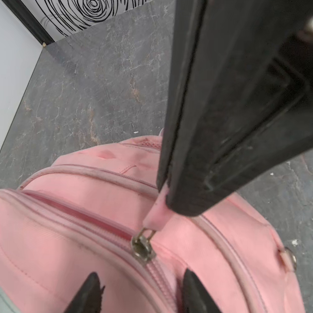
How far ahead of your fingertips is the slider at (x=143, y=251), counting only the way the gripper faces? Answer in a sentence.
Along where the gripper points, the separation between its tips and the slider at (x=143, y=251) is 8 mm.
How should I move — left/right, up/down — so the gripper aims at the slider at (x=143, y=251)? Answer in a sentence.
The lateral and vertical move bringing the gripper in line with the slider at (x=143, y=251) is 1 mm right and 10 mm up.
